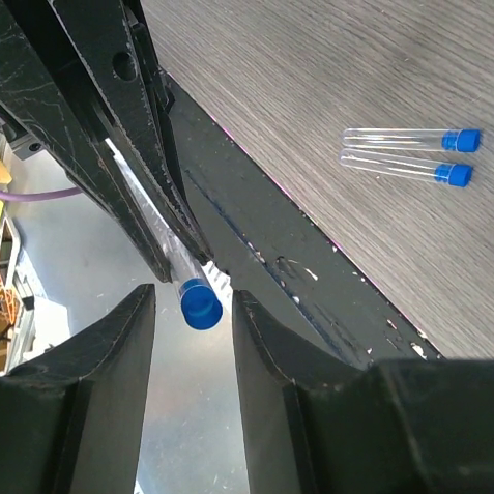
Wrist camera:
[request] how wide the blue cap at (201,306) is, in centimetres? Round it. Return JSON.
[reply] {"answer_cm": 1}
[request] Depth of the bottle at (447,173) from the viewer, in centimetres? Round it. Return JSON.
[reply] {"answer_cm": 24}
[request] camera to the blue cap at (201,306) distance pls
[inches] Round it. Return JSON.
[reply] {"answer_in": 5}
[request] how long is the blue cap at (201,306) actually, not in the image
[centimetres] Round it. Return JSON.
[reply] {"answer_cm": 2}
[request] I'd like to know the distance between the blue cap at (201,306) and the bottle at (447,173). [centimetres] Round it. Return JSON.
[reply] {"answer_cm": 19}
